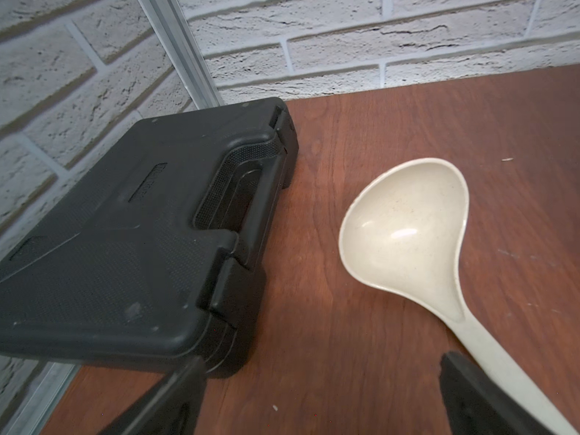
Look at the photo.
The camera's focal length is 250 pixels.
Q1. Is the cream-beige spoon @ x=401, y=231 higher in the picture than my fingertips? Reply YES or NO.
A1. YES

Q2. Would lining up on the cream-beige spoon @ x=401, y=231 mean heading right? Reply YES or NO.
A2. YES

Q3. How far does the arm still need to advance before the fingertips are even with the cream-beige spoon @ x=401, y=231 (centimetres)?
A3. 9.5 centimetres

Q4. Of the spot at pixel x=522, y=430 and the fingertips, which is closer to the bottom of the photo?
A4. the spot at pixel x=522, y=430

